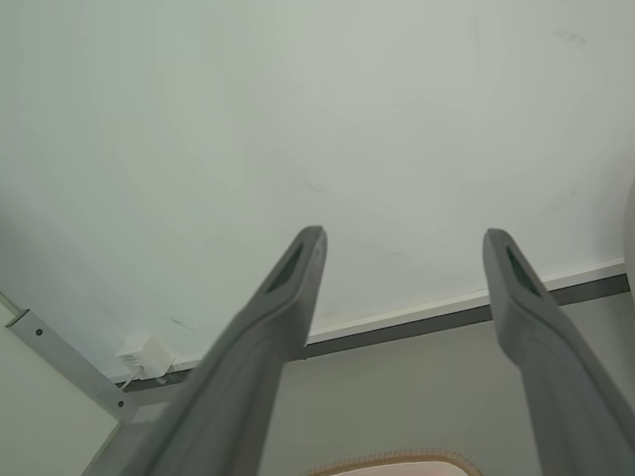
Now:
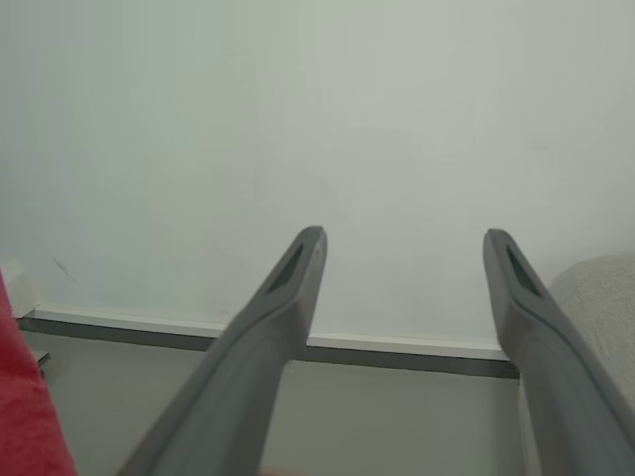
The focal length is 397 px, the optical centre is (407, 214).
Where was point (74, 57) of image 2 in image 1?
[105, 140]
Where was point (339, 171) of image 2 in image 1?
[372, 149]
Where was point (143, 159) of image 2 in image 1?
[200, 206]
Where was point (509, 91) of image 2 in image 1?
out of view
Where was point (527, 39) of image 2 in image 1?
out of view
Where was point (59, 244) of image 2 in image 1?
[168, 304]
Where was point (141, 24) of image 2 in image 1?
[143, 85]
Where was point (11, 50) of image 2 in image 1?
[56, 155]
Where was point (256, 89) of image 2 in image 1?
[264, 101]
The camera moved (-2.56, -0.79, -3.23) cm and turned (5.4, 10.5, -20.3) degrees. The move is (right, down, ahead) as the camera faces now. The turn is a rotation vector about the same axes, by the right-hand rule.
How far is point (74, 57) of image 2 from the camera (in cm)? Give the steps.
Same point in image 1: (105, 140)
Lens distortion: too large to triangulate
Depth: about 60.4 cm
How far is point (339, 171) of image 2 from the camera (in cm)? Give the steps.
Same point in image 1: (372, 149)
Lens distortion: small
Corrected for the turn = (372, 149) rotated by (-5.4, -10.5, 20.3) degrees = (318, 164)
Shift in x = 318 - 339 = -21 px
Pixels from centre = 318 - 407 = -89 px
Depth = (focal length * move right - pixels from centre * move ahead) / shift = (397 * (-2.56) - (-89) * (-3.23)) / (-21) = (-1016.32 - 287.47) / (-21) = -1303.79 / (-21) = 62.1 cm
